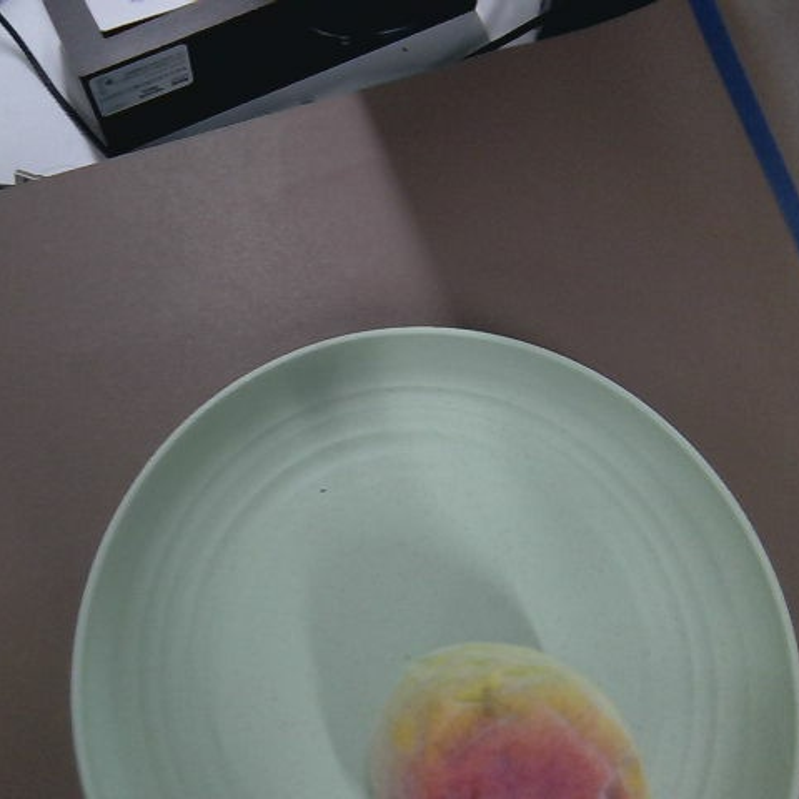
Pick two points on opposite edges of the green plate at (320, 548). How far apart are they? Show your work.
True size ≈ 21.7 cm
Edge pixels: (94, 563), (769, 563)
Size in the image = 769 - 94 = 675 px
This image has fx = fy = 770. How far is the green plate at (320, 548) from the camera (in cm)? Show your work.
Depth = focal length * true size / size in the image = 770 * 21.7 / 675 = 24.8 cm
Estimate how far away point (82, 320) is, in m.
0.30
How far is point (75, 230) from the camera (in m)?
0.30
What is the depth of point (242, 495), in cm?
27.1
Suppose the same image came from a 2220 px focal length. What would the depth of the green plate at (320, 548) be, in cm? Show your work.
Depth = focal length * true size / size in the image = 2220 * 21.7 / 675 = 71.4 cm
